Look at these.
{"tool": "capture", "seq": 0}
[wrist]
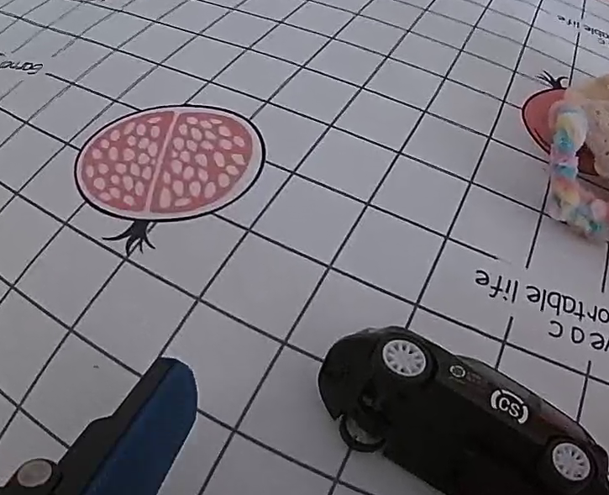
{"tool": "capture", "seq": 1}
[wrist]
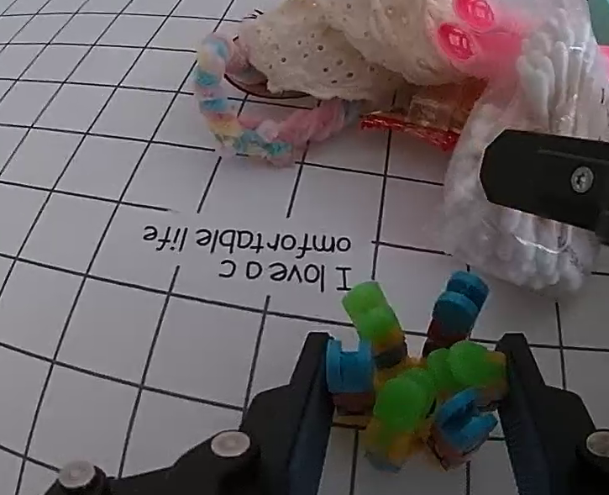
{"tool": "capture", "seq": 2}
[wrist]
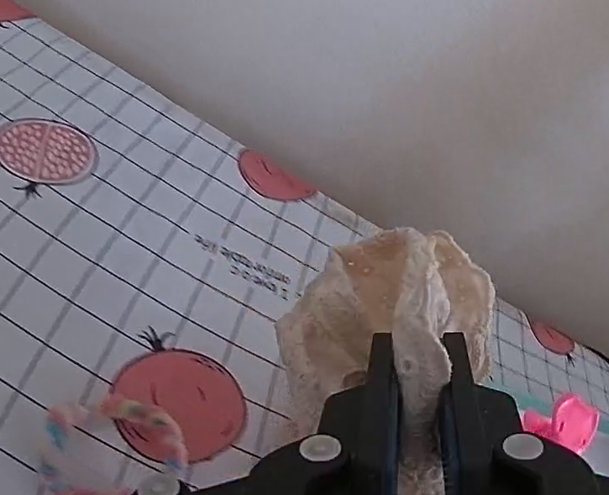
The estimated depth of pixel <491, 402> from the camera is 90 mm.
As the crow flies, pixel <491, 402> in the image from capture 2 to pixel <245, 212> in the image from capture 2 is 280 mm.
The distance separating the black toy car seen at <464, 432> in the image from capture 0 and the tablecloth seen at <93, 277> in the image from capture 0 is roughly 117 mm.
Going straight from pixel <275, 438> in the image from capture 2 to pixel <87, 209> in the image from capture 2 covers 166 mm.
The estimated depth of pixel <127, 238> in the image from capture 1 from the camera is 159 mm.
